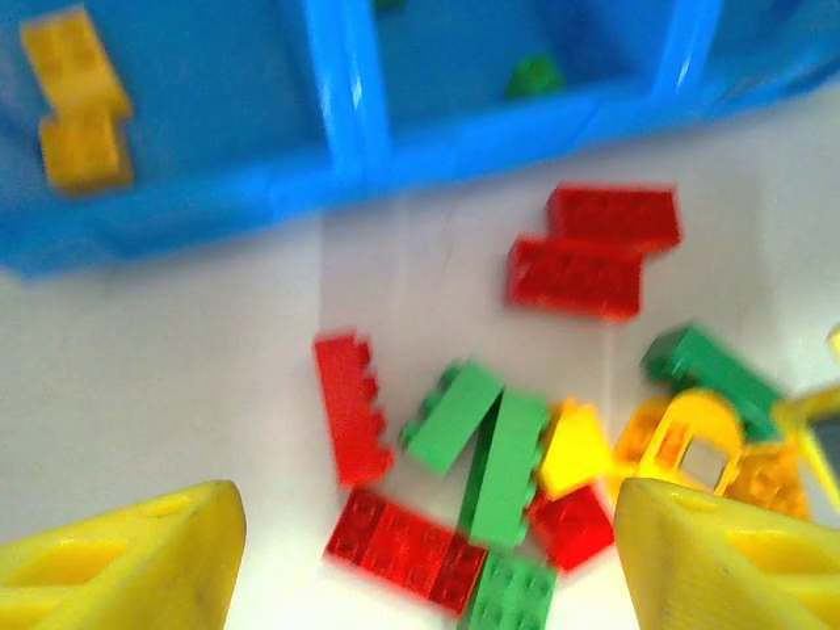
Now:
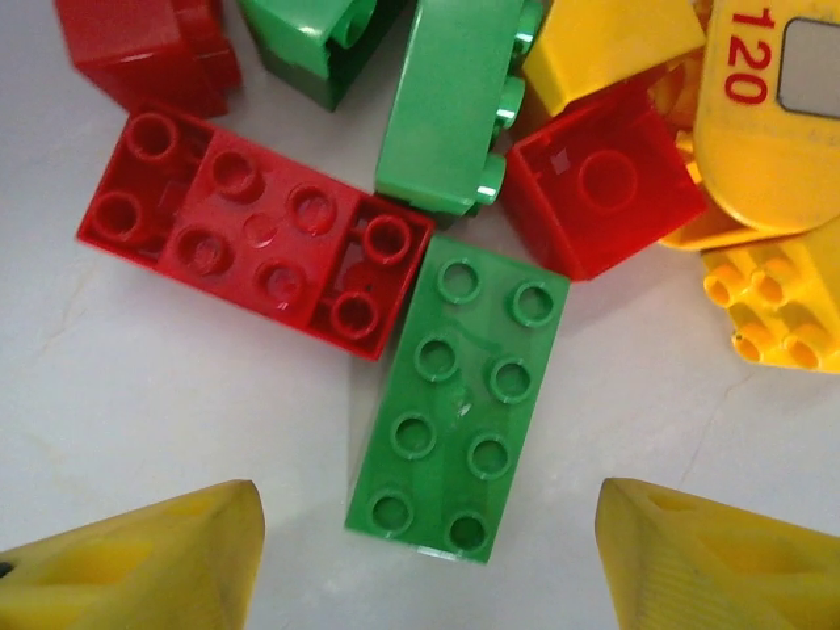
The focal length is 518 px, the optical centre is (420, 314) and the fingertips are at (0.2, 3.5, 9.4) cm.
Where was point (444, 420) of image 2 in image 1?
out of view
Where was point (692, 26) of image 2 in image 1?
[610, 462]
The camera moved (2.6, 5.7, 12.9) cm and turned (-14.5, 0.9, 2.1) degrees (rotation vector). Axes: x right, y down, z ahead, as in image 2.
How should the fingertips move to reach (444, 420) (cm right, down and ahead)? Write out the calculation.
Same point in image 1: out of view, so can't triangulate
Estimated depth ≈ 10.4 cm
Right of the camera = (x - centre x) · depth / focal length = (444 - 420) · 10.4 / 518 = 0.5 cm
Down from the camera = (y - centre y) · depth / focal length = (420 - 314) · 10.4 / 518 = 2.1 cm
Offset = (right, down, depth) - fingertips = (0.5, 2.1, 10.4) - (0.2, 3.5, 9.4) = (0.3, -1.4, 1.0) cm
Is that point where the fingertips would close? no
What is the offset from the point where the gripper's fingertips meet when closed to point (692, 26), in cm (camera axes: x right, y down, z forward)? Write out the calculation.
Same point in image 1: (610, 462)
Lens distortion: small
Corrected for the turn = (610, 462) rotated by (14.5, -0.9, -2.1) degrees = (597, 320)
Parallax in y = 320 - 26 = 294 px
Pixels from centre = 320 - 314 = 6 px
Depth = (focal length · move down - pixels from centre · move ahead) / parallax = (518 · 5.7 - 6 · 12.9) / 294 = (2952.6 - 77.4) / 294 = 2875.2 / 294 = 9.8 cm
Right of the camera = (x - centre x) · depth / focal length = (692 - 420) · 9.8 / 518 = 5.1 cm
Down from the camera = (y - centre y) · depth / focal length = (26 - 314) · 9.8 / 518 = -5.4 cm
Offset = (right, down, depth) - fingertips = (5.1, -5.4, 9.8) - (0.2, 3.5, 9.4) = (4.9, -8.9, 0.4) cm
Is that point where the fingertips would close? no
